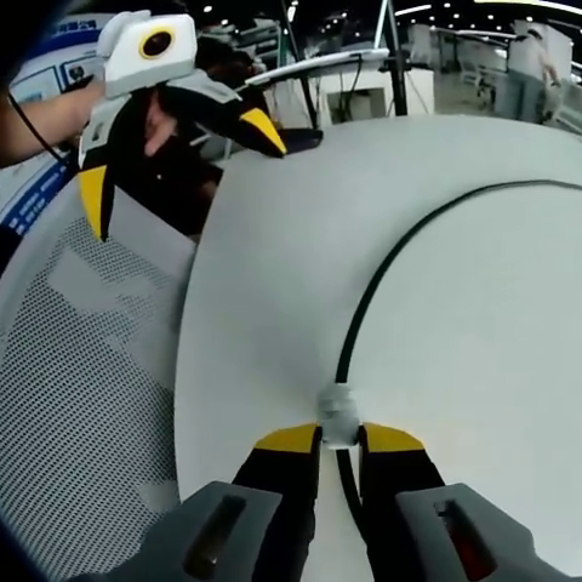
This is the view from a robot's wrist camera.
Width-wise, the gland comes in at 1.7 centimetres.
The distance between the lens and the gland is 10.6 centimetres.
